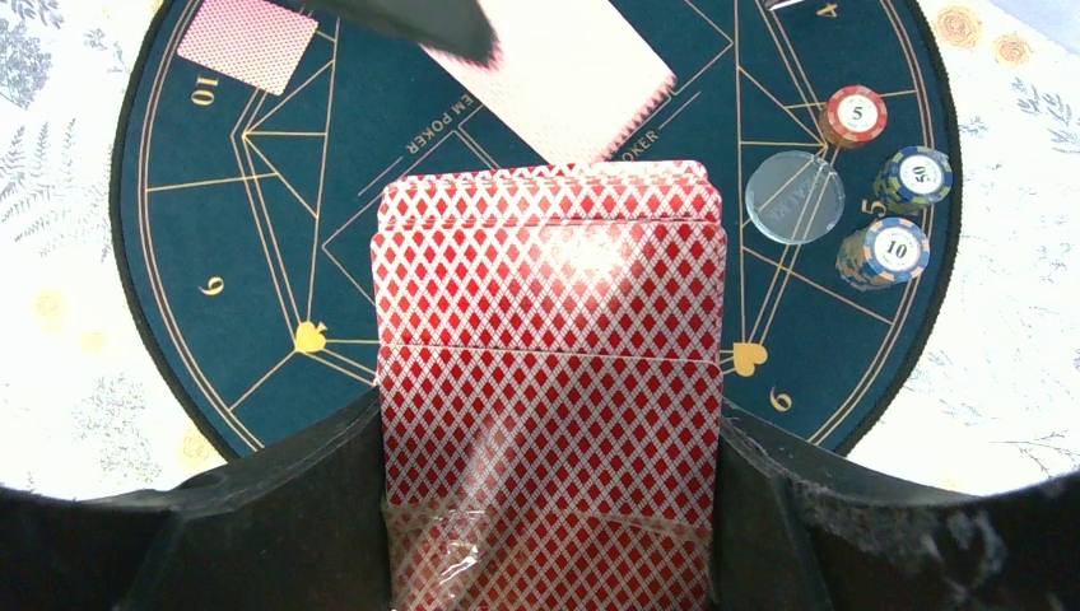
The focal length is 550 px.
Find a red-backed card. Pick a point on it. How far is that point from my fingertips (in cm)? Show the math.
Where the fingertips would meet: at (542, 379), depth ~ 14.9 cm
Red-backed card: at (578, 287), depth ~ 9.4 cm
Ahead = object depth - fingertip depth = 9.4 - 14.9 = -5.5 cm
Right of the fingertips ~ 0.7 cm
Down from the fingertips ~ -2.2 cm
Straight-line distance = sqrt(ahead**2 + right**2 + down**2) = sqrt((-5.5)**2 + 0.7**2 + (-2.2)**2) = 6.0 cm
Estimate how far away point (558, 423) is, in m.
0.10
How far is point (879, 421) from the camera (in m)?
0.35
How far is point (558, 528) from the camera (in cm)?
10.0
